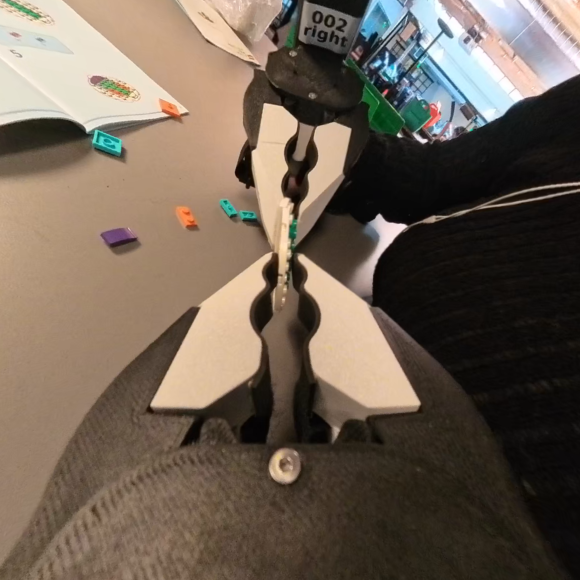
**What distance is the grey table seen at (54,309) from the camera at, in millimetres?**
119 millimetres

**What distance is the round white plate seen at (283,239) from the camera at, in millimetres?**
124 millimetres

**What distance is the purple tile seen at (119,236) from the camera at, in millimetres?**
150 millimetres

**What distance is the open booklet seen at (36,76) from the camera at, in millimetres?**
172 millimetres

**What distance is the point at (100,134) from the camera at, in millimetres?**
182 millimetres

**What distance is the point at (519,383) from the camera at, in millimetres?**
118 millimetres

